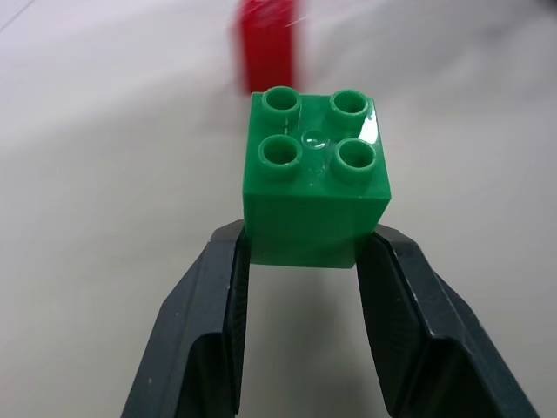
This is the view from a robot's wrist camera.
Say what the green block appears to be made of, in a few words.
Shiny, hard plastic

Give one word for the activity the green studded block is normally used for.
Building

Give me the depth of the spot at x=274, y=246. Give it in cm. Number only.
9.1

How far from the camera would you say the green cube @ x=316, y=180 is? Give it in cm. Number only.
7.8

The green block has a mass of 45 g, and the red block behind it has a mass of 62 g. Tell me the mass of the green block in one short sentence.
The green block has a mass of 45 g.

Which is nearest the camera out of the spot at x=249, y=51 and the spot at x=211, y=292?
spot at x=211, y=292

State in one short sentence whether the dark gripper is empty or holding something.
The gripper is holding something between its two fingers.

